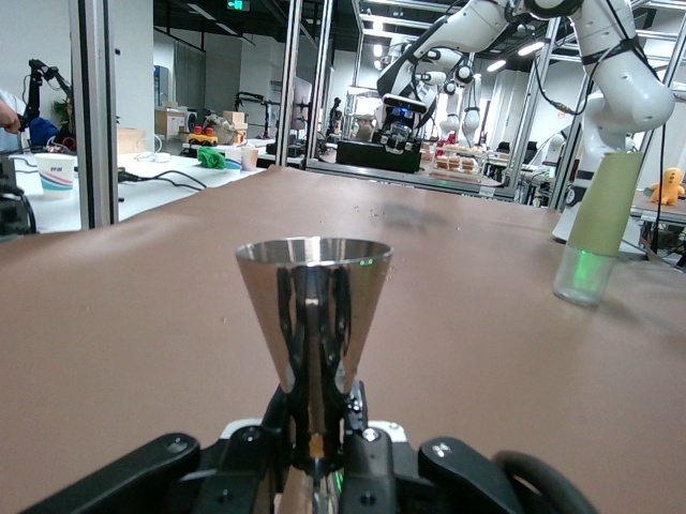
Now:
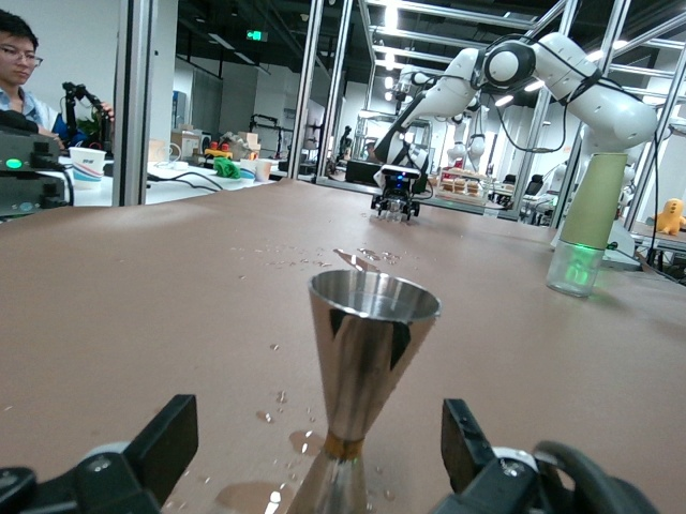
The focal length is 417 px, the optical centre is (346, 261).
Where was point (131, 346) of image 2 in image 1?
[89, 452]
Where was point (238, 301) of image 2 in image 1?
[219, 358]
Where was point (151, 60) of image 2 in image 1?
[111, 62]
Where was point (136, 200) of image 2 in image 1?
[108, 219]
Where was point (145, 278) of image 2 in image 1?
[113, 334]
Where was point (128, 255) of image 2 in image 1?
[96, 298]
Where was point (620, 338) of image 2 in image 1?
[637, 366]
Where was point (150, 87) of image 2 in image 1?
[113, 94]
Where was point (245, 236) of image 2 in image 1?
[230, 254]
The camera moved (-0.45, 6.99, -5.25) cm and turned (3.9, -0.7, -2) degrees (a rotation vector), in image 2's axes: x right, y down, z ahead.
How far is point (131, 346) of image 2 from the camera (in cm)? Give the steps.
Match in image 1: (89, 452)
Lens distortion: small
Corrected for the turn = (89, 452) rotated by (-3.9, 0.7, 2) degrees = (80, 476)
Parallax in y = 476 - 346 = 130 px
Pixels from centre = 476 - 261 = 215 px
Depth = (focal length · move down - pixels from centre · move ahead) / parallax = (417 · 6.99 - 215 · (-5.25)) / 130 = (2914.83 - (-1128.75)) / 130 = 4043.58 / 130 = 31.1 cm
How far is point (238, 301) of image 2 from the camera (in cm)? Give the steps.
Match in image 1: (219, 358)
Lens distortion: small
Corrected for the turn = (219, 358) rotated by (-3.9, 0.7, 2) degrees = (218, 384)
Parallax in y = 384 - 301 = 83 px
Pixels from centre = 384 - 261 = 123 px
Depth = (focal length · move down - pixels from centre · move ahead) / parallax = (417 · 6.99 - 123 · (-5.25)) / 83 = (2914.83 - (-645.75)) / 83 = 3560.58 / 83 = 42.9 cm
